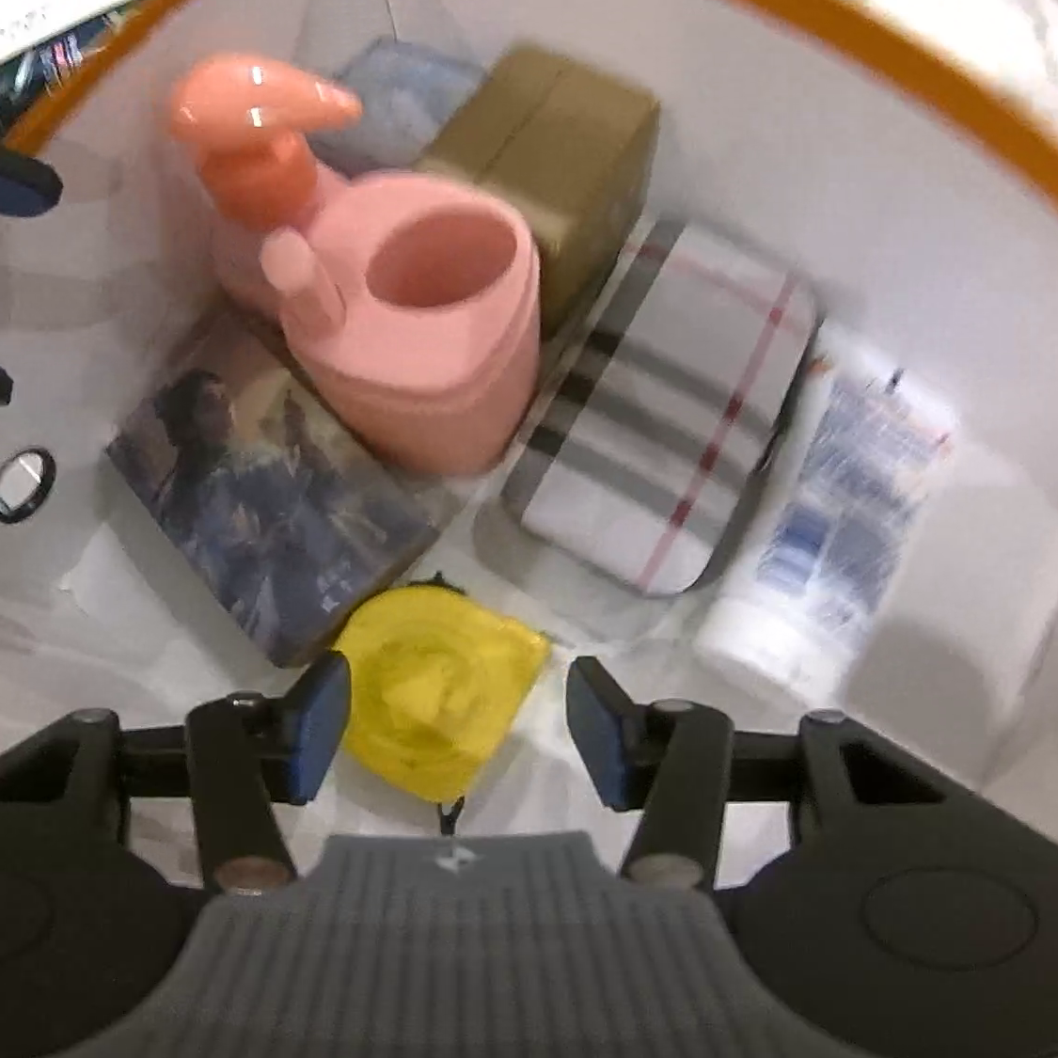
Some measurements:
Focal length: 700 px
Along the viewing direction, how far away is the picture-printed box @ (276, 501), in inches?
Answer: 6.9 in.
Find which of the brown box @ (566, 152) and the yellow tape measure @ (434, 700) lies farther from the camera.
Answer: The yellow tape measure.
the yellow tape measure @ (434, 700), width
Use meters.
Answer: 0.050 m.
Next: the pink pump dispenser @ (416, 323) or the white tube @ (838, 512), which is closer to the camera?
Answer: The pink pump dispenser.
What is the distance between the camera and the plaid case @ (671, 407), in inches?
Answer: 7.0 in.
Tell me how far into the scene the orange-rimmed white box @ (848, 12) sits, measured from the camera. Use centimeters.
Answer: 9.4 cm.
